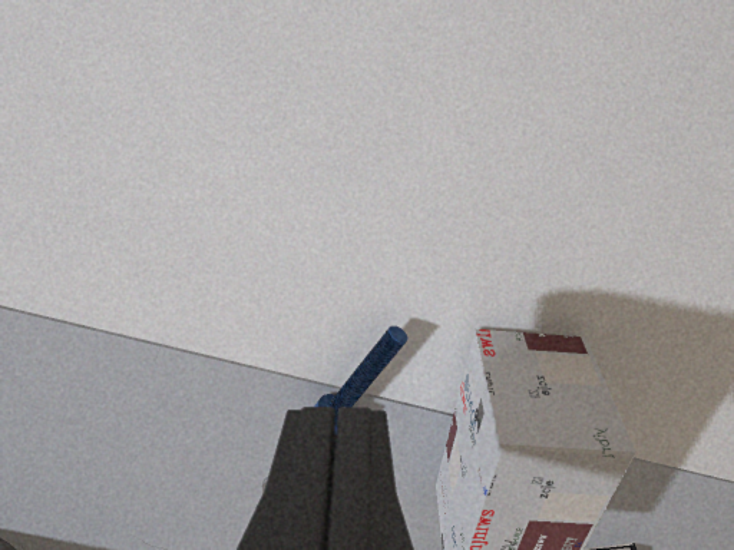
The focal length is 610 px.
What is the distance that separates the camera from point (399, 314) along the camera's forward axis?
8.49 inches

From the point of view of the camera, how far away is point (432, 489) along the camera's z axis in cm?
27.2

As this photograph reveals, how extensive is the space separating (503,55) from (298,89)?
5.6 centimetres

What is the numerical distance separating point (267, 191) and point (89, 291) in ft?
0.249

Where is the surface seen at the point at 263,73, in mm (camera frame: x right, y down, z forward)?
(-28, -55, 167)

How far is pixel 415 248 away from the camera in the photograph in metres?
0.200

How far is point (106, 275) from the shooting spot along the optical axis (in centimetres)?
20.6

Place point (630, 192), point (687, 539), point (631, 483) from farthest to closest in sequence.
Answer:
point (687, 539)
point (631, 483)
point (630, 192)

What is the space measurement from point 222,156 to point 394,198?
53 millimetres

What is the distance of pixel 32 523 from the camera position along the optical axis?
0.289 metres

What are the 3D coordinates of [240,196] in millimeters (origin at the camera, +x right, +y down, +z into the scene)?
(-39, -24, 189)

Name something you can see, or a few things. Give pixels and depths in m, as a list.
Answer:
- bolt (366,371): 0.215 m
- box (529,446): 0.176 m

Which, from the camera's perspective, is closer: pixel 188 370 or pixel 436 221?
pixel 436 221

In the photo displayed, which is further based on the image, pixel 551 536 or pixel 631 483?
pixel 631 483

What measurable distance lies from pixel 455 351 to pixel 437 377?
0.014 meters

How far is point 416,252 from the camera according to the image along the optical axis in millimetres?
201

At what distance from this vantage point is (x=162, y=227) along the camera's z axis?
7.68 inches

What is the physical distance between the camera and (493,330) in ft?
0.721
